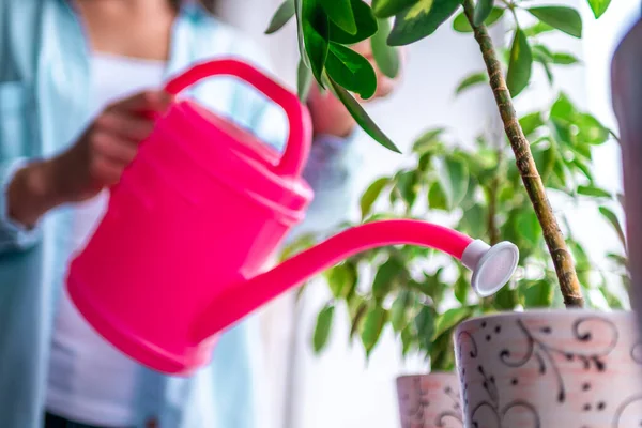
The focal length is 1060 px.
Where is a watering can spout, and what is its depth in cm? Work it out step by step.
Location: (349, 245)
Endpoints: (204, 312), (513, 245)
Size in pixels = sqrt((513 - 204)^2 + (312 - 245)^2) = 316 px
Real size ≈ 22.1 cm
Depth = focal length * real size / size in pixels = 1060 * 22.1 / 316 = 74.1 cm
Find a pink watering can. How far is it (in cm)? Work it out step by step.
Location: (222, 232)
Endpoints: (71, 264), (514, 245)
Size in pixels = sqrt((514 - 71)^2 + (264 - 245)^2) = 443 px
Real size ≈ 37.6 cm
Depth = focal length * real size / size in pixels = 1060 * 37.6 / 443 = 90.0 cm
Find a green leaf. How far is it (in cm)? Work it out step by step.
Location: (363, 118)
Endpoints: (330, 80), (397, 152)
Size in pixels = sqrt((397 - 330)^2 + (152 - 80)^2) = 98 px
Real size ≈ 6.3 cm
Depth = focal length * real size / size in pixels = 1060 * 6.3 / 98 = 68.1 cm
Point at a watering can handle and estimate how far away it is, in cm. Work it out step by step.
Location: (271, 91)
Endpoints: (202, 62), (309, 143)
Size in pixels = sqrt((309 - 202)^2 + (143 - 62)^2) = 134 px
Real size ≈ 11.3 cm
Depth = focal length * real size / size in pixels = 1060 * 11.3 / 134 = 89.4 cm
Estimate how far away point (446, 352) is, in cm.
93.1
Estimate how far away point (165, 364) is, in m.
0.903
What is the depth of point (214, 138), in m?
0.883
